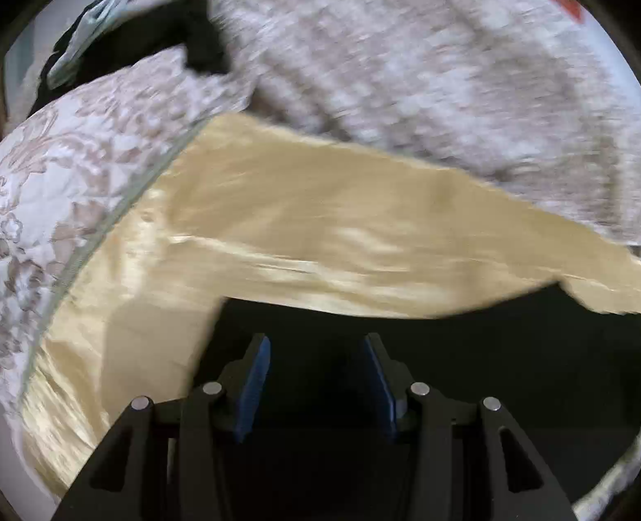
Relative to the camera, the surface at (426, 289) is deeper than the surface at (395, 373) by 11.3 cm.
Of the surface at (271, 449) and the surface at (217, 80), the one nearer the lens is the surface at (271, 449).
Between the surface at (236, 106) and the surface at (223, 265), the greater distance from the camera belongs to the surface at (236, 106).
